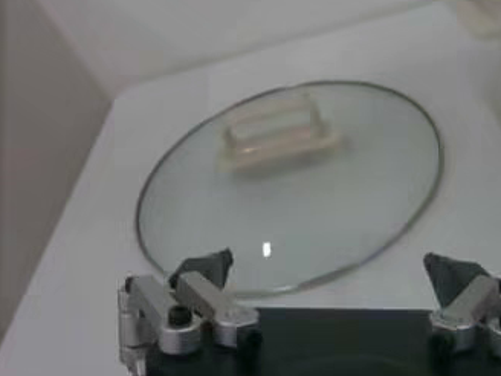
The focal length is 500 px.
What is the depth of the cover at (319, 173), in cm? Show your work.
True size ≈ 27.9 cm
Edge pixels: (143, 255), (433, 122)
Size in pixels = √((433 - 143)² + (255 - 122)²) = 319 px
Depth = focal length · true size / size in pixels = 500 · 27.9 / 319 = 43.7 cm
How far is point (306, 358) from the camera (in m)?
0.142
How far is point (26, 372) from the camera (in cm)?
35.5
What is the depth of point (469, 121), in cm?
45.4
